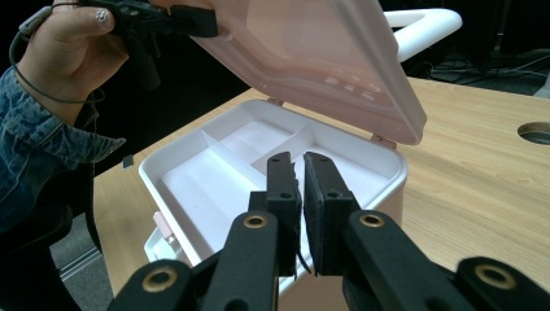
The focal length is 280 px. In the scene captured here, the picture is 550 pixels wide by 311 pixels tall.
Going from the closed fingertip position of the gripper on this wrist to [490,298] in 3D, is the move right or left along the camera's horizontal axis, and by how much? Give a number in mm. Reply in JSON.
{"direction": "right", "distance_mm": 27}

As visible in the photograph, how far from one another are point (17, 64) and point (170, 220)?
0.218 m

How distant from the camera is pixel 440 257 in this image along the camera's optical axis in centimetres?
26.6

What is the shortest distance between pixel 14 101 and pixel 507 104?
0.607 m

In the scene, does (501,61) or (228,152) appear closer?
(228,152)

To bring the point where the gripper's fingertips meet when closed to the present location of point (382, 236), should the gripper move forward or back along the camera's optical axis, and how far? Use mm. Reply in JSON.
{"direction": "back", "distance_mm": 51}

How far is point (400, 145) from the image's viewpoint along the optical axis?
404mm

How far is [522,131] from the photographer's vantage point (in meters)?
0.372

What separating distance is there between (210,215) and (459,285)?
20.8 cm

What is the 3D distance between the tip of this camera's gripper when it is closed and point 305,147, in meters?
0.161

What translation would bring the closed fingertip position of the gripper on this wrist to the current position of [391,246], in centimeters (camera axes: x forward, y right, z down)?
(-5.5, 1.5, 1.2)

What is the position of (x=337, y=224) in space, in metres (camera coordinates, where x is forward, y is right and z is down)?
(0.074, 0.017, 0.018)

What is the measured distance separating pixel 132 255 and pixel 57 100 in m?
0.211

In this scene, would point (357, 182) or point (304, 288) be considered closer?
point (304, 288)

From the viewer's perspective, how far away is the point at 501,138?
0.365 metres

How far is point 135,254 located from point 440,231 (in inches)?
14.37

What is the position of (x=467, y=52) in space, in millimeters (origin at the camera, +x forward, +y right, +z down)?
(1716, 1184, -631)

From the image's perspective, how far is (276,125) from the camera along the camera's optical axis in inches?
12.55

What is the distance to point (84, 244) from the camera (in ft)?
4.330

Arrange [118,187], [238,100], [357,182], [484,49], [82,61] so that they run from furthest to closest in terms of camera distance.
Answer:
[484,49] > [238,100] > [118,187] > [82,61] > [357,182]

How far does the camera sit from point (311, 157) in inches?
3.83

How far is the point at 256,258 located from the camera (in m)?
0.055

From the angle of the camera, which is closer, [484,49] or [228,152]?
[228,152]

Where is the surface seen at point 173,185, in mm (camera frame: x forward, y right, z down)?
(283, -102, 31)

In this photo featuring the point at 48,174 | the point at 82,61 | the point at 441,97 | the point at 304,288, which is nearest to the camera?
the point at 304,288

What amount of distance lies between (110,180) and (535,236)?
0.612m

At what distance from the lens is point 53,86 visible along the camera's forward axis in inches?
10.54
